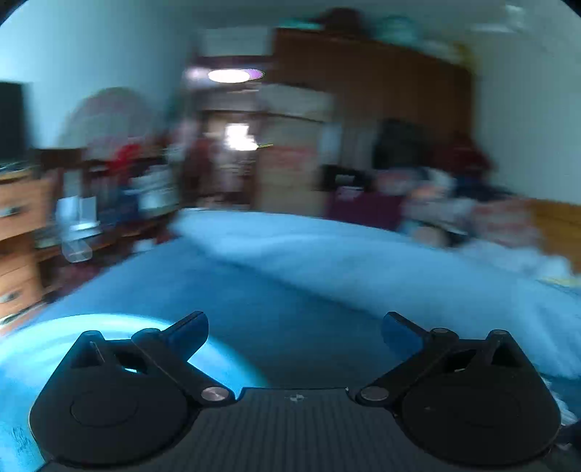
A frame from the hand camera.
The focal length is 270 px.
- is the blue bed cover at (283, 291) further away than 0.4 m from cam
(Y/N)
- Y.
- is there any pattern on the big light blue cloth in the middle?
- no, it looks plain
- I'm checking: the spot at (364, 125) further than 3.3 m from the camera? (Y/N)
- N.
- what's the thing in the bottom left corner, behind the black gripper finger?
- it's a rounded, light blue object with a paler rim, but it's too blurry to say exactly what it is.
- Depth to the brown wardrobe at (381, 94), please. Measure in m. Tell me briefly.
- I'd estimate 1.99 m.
- Please give distance of the brown wardrobe at (381, 94) from the blue bed cover at (283, 291). Measure in m. Tell me briefly.
- I get 1.99 m.
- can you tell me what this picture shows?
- it's a blurry view of a cluttered bedroom with a blue-covered bed, wooden furniture and piles of stuff, with two black gripper fingers in front.
